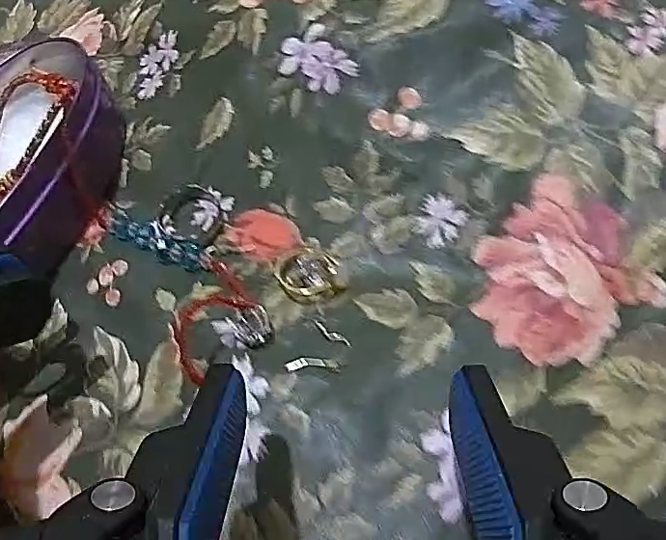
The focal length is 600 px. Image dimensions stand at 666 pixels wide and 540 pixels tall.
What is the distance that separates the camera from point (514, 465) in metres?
0.087

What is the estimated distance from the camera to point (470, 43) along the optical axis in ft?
0.596

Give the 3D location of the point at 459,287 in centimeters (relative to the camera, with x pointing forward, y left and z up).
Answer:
(16.7, -3.6, -0.5)

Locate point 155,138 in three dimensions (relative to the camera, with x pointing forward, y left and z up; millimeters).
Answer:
(206, 64, 47)

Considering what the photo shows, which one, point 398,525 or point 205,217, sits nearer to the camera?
point 398,525

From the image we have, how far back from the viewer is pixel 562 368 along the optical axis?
0.476 ft

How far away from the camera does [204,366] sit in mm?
161

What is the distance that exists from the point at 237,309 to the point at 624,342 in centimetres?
10.7

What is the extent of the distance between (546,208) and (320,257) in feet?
0.226

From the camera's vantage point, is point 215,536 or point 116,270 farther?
point 116,270

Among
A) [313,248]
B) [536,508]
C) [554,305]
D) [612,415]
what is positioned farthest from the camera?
[313,248]

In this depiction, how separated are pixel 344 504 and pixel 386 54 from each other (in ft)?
0.447

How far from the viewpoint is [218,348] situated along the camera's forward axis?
0.537 ft

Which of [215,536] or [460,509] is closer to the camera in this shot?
[215,536]

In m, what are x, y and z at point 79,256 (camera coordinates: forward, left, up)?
(0.186, 0.084, 0.004)

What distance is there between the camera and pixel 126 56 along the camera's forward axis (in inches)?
9.11

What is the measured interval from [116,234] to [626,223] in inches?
6.36

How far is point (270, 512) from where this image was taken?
0.460 feet

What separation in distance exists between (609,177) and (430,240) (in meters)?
0.058

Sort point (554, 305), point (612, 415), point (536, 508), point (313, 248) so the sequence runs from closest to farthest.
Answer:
point (536, 508)
point (612, 415)
point (554, 305)
point (313, 248)

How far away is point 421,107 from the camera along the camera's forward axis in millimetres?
181

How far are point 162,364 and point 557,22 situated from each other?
0.166m

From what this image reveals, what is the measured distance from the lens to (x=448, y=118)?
0.179m
